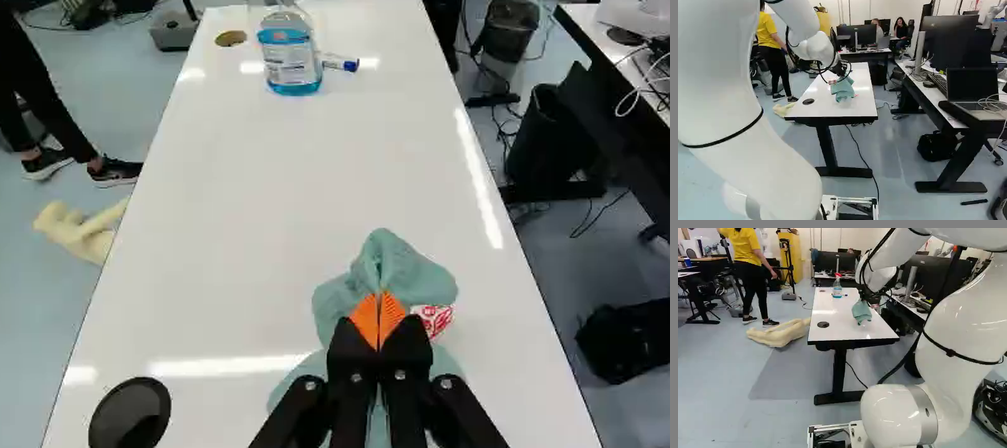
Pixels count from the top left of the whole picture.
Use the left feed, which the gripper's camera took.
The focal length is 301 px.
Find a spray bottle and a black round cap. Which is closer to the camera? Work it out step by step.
Spray bottle: pixel (290, 45), depth ≈ 53.9 cm
Black round cap: pixel (129, 421), depth ≈ 32.7 cm
Depths: 32.7 < 53.9
Closer: black round cap
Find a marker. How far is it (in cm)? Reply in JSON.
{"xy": [341, 63], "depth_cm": 66.4}
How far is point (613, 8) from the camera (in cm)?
71.6
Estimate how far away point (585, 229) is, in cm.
137.9
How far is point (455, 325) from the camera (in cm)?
37.7
